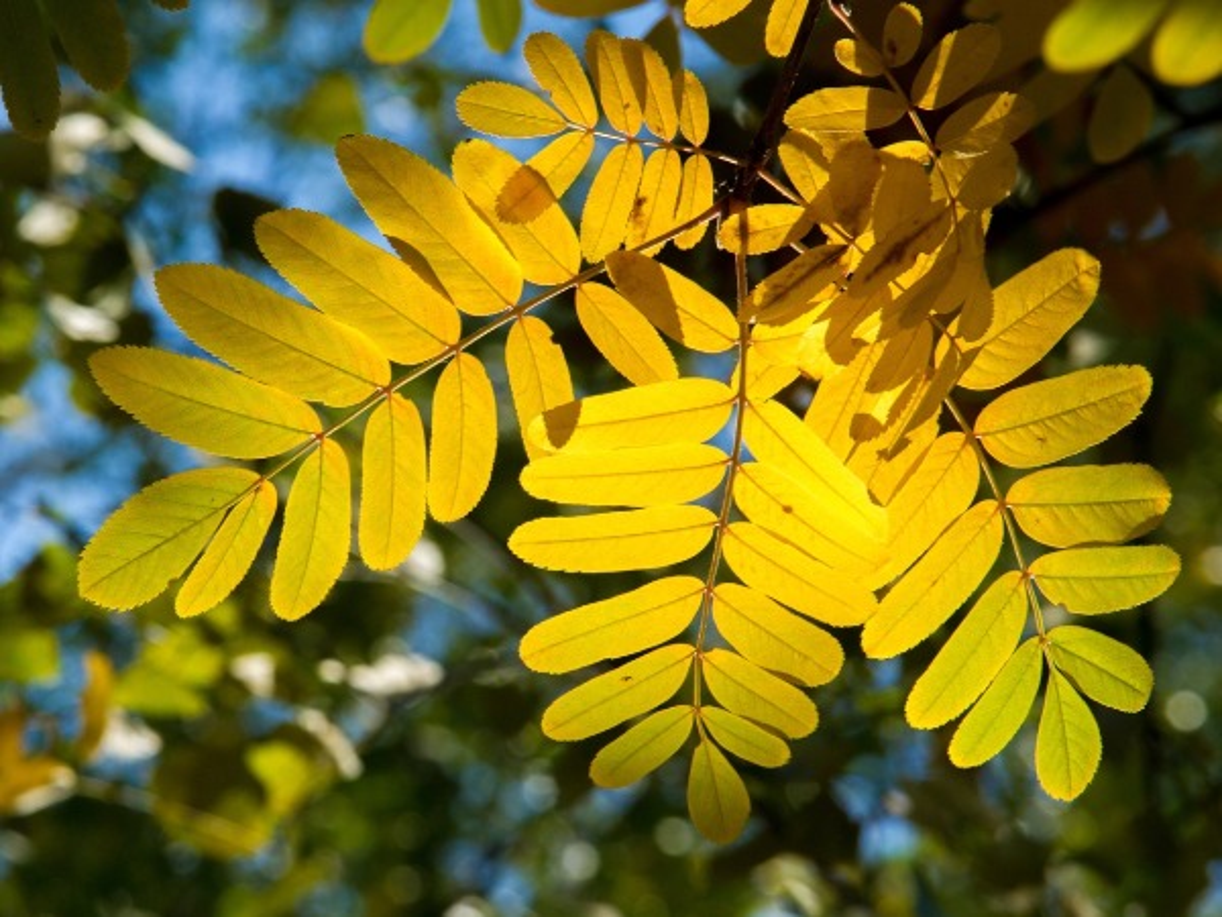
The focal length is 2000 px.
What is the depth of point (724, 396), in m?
0.397
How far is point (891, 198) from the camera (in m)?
0.368
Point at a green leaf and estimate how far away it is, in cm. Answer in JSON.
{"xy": [1066, 740], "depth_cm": 40.6}
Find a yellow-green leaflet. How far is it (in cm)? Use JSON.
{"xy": [271, 335], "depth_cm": 39.1}
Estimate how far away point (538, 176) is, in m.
0.388
